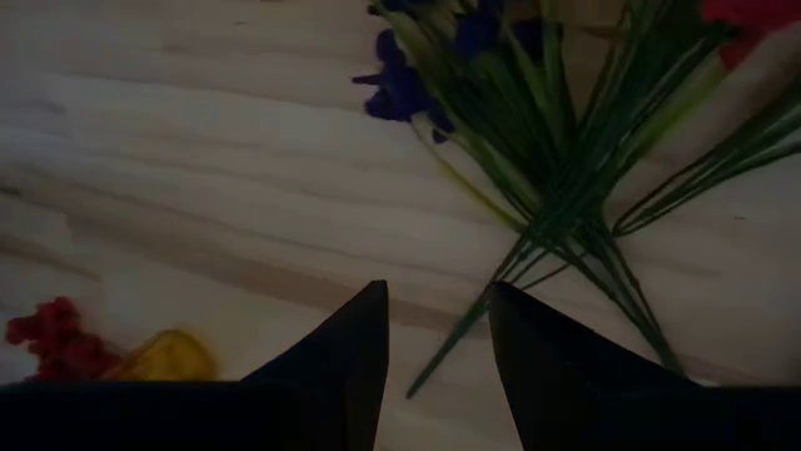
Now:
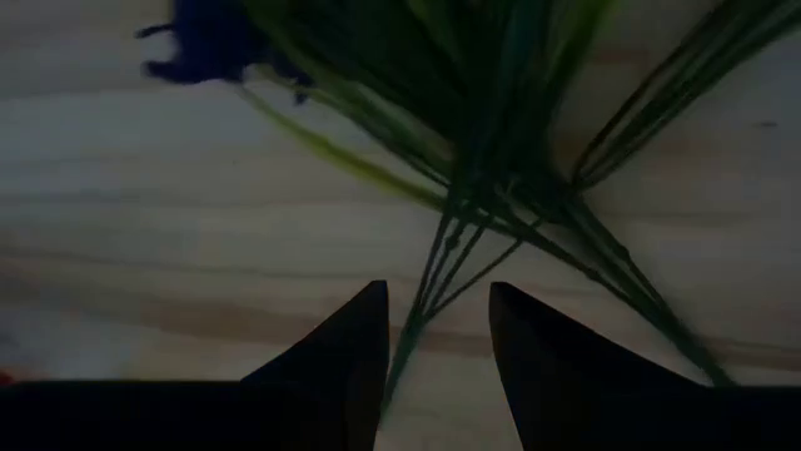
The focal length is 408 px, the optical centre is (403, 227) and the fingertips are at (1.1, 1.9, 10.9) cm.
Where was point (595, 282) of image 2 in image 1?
[613, 302]
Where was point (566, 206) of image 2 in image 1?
[604, 246]
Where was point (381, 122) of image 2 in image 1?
[495, 168]
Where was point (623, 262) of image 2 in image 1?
[635, 290]
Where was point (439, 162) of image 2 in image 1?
[528, 202]
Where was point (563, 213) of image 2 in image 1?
[602, 251]
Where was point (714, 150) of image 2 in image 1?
[707, 227]
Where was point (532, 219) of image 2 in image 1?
[580, 252]
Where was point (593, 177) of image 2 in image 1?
[628, 230]
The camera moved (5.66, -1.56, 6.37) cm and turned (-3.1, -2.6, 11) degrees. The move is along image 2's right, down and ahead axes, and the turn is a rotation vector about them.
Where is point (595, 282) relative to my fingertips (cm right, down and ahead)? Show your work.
In image 1: (613, 302)
Lens distortion: small
With the camera's turn undone = (613, 302) rotated by (3.1, 2.6, -11) degrees = (644, 237)
Shift in x = 644 − 595 = 49 px
Pixels from centre = 644 − 403 = 241 px
Depth = (focal length × move right − pixels from centre × move ahead) / shift = (408 × 5.66 − 241 × 6.37) / 49 = (2309.28 − 1535.17) / 49 = 774.11 / 49 = 15.8 cm
Right of the camera = (x − centre x) × depth / focal length = (595 − 403) × 15.8 / 408 = 7.4 cm
Down from the camera = (y − centre y) × depth / focal length = (282 − 227) × 15.8 / 408 = 2.1 cm
From the fingertips = (right, down, depth) − fingertips = (7.4, 2.1, 15.8) − (1.1, 1.9, 10.9) = (6.3, 0.2, 4.9) cm
Between the fingers? no
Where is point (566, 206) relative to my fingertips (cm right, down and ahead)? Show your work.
In image 1: (604, 246)
Lens distortion: small
With the camera's turn undone = (604, 246) rotated by (3.1, 2.6, -11) degrees = (626, 183)
Shift in x = 626 − 566 = 60 px
Pixels from centre = 626 − 403 = 223 px
Depth = (focal length × move right − pixels from centre × move ahead) / shift = (408 × 5.66 − 223 × 6.37) / 60 = (2309.28 − 1420.51) / 60 = 888.77 / 60 = 14.8 cm
Right of the camera = (x − centre x) × depth / focal length = (566 − 403) × 14.8 / 408 = 5.9 cm
Down from the camera = (y − centre y) × depth / focal length = (206 − 227) × 14.8 / 408 = -0.8 cm
From the fingertips = (right, down, depth) − fingertips = (5.9, -0.8, 14.8) − (1.1, 1.9, 10.9) = (4.8, -2.7, 3.9) cm
Between the fingers? no
